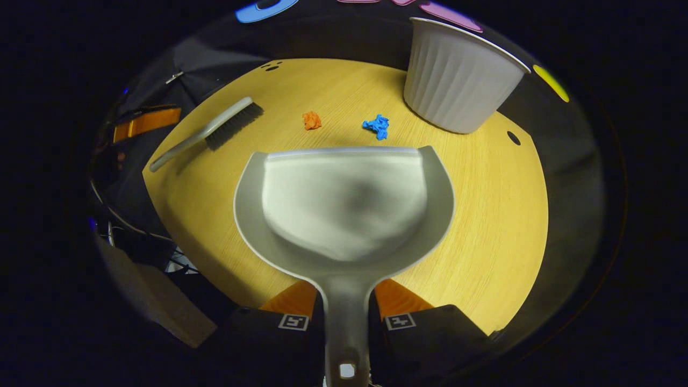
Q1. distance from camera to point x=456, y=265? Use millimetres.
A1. Relative to the camera, point x=456, y=265 sits at a depth of 183 millimetres.

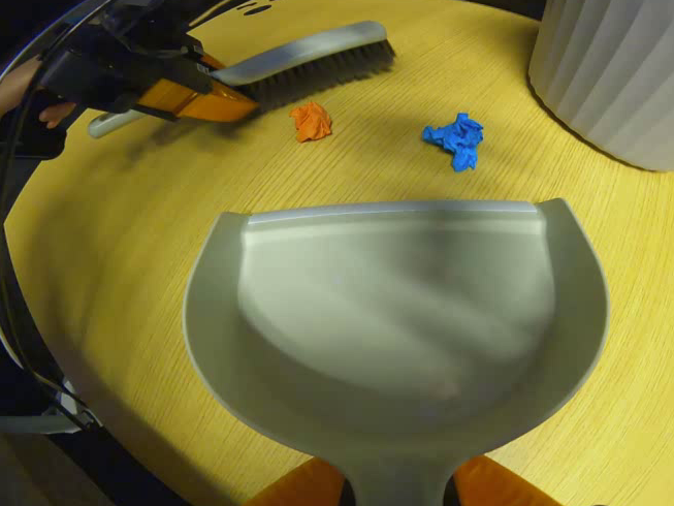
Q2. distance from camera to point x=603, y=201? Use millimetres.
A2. Relative to the camera, point x=603, y=201 sits at a depth of 182 millimetres.

